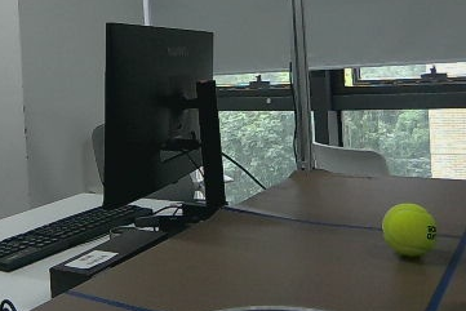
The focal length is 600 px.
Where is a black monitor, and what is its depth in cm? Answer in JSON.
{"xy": [162, 134], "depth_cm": 116.9}
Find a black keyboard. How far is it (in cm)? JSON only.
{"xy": [13, 253], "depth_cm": 117.6}
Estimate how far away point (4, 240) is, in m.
1.265
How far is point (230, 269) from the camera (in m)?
0.786
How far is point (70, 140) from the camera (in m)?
2.521
